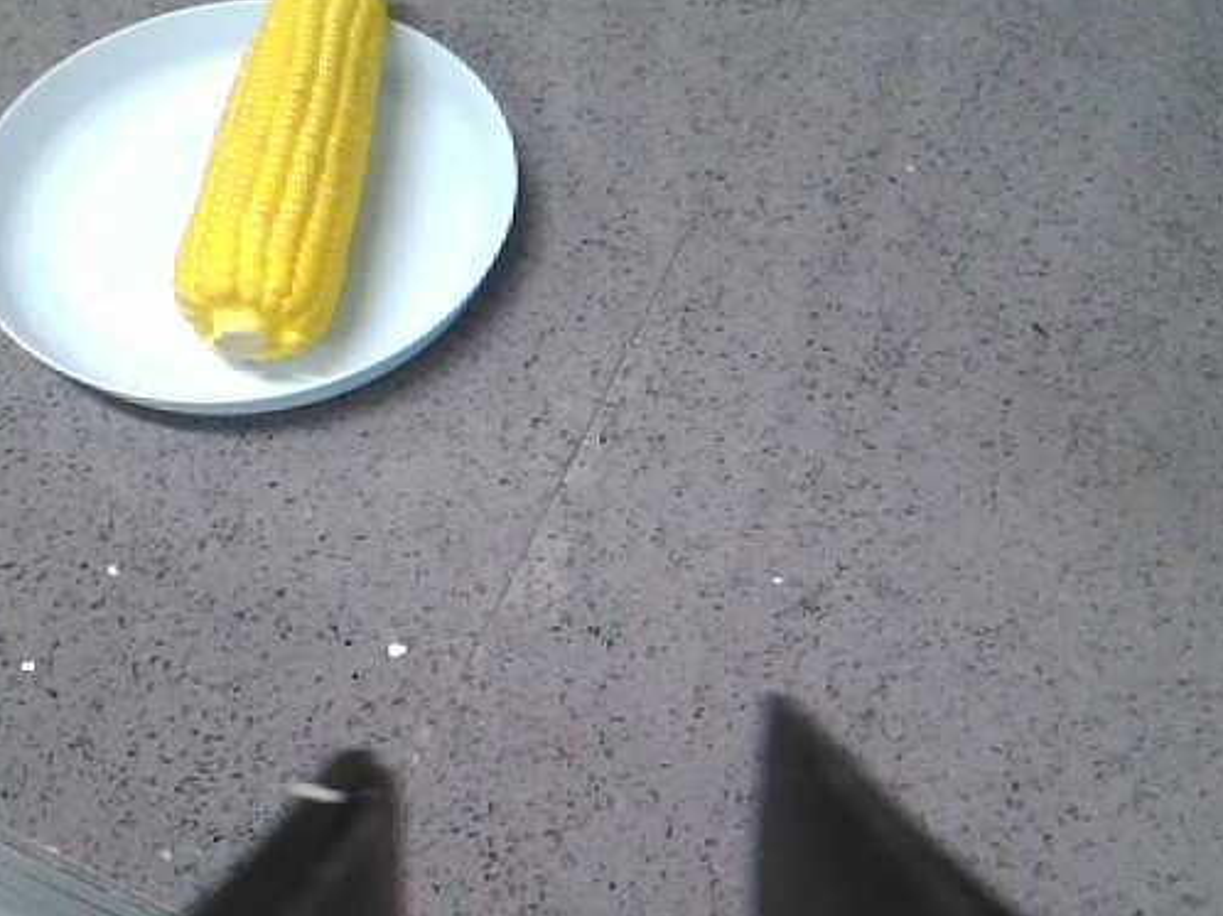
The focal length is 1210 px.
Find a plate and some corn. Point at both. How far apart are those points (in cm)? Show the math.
Plate: pixel (84, 178), depth ≈ 43.3 cm
Corn: pixel (264, 251), depth ≈ 36.0 cm
Difference in the image plane ≈ 9.1 cm
Depth difference = 43.3 - 36.0 = 7.3 cm
Straight-line distance = √(difference in the image plane² + depth difference²) = √(9.1² + 7.3²) = 11.7 cm
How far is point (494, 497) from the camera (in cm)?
37.2
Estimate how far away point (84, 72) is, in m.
0.442
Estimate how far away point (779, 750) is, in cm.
10.6
